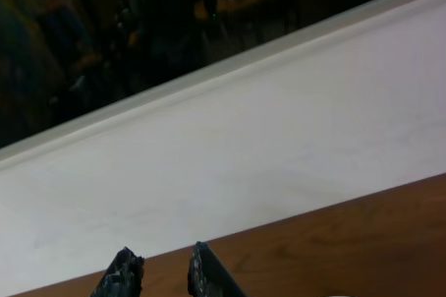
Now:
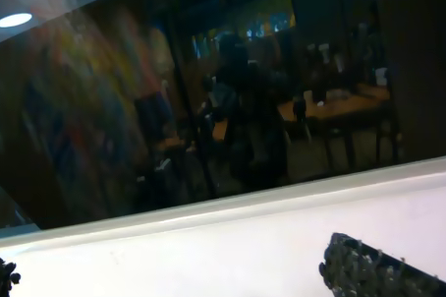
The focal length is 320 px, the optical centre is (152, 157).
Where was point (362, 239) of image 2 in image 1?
[263, 113]
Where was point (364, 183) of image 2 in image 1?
[260, 57]
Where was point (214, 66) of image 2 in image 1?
out of view
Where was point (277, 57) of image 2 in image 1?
out of view
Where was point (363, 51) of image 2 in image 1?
out of view
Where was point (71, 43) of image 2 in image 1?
out of view
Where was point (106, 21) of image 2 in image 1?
out of view
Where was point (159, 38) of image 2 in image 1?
out of view
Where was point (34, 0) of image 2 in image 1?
out of view
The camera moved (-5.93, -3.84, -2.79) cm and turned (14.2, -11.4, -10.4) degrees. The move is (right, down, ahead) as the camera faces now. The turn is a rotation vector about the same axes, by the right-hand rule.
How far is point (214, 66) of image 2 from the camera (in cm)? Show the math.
Match in image 1: out of view, so can't triangulate
Estimated depth ~ 62.4 cm
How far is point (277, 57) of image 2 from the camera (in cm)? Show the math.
Match in image 1: out of view, so can't triangulate
Estimated depth ~ 59.9 cm
